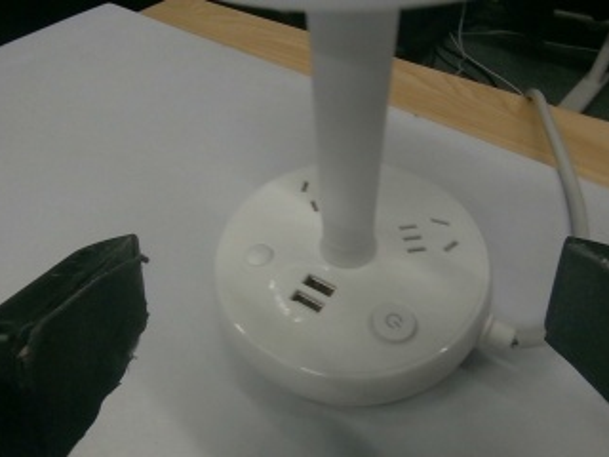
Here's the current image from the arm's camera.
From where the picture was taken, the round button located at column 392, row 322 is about 15.2 cm away.
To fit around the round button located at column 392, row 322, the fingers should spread 1.6 cm.
